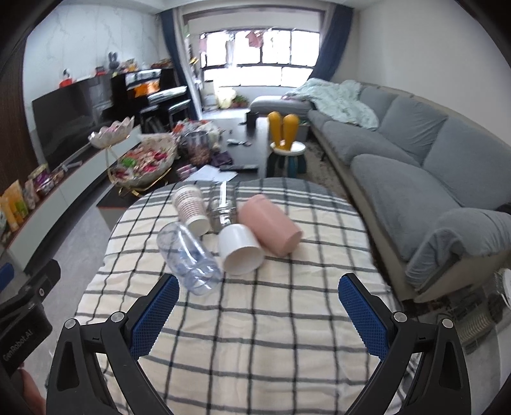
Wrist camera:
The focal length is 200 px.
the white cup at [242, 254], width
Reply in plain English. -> About 6.0 cm, judging by the image.
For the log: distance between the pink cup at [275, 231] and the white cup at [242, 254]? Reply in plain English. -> Best guess: 6.8 cm.
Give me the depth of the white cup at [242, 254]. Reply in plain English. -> About 29.0 cm.
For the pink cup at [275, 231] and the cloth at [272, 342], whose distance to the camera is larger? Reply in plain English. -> That's the pink cup.
